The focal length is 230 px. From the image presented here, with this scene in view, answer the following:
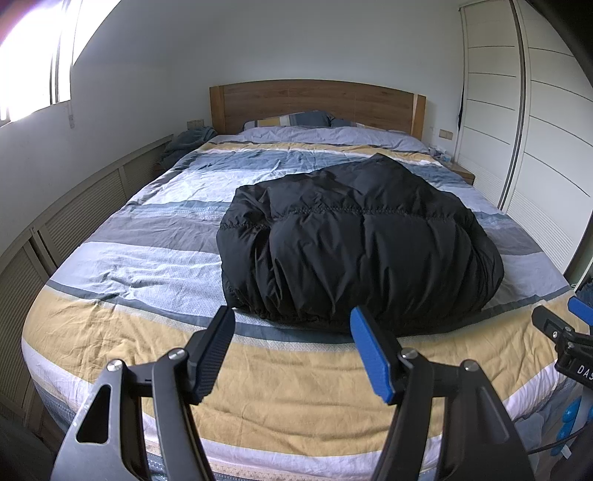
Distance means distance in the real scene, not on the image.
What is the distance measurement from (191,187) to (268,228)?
608 millimetres

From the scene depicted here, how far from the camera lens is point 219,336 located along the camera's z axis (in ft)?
0.314

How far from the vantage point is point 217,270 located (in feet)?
1.459

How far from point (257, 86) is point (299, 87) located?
34.3 cm

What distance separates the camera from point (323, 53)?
1337 mm

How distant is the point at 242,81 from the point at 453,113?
1.990m

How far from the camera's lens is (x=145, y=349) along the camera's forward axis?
0.952ft

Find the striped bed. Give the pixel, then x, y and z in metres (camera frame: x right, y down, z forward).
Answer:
[156, 266], at (-0.304, 0.041, 0.436)

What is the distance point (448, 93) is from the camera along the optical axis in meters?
1.395

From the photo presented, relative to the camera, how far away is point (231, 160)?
107.9 cm

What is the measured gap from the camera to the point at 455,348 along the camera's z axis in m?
0.288

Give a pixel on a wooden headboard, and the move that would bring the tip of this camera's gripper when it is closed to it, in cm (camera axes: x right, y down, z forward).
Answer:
[315,100], offset (17.3, -123.3, 142.6)

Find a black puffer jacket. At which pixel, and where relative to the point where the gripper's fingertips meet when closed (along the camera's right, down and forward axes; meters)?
(356,244), offset (0.082, -0.040, 0.162)

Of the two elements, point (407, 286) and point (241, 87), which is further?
point (241, 87)

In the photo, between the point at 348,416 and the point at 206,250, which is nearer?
the point at 348,416

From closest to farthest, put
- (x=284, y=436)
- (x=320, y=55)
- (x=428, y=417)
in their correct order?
(x=428, y=417) → (x=284, y=436) → (x=320, y=55)

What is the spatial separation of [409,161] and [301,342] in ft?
4.299

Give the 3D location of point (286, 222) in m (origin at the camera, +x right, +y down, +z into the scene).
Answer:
(-0.011, -0.037, 0.332)

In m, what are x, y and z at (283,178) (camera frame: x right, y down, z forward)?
(-0.022, -0.143, 0.448)

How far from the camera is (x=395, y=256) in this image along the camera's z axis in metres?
0.282
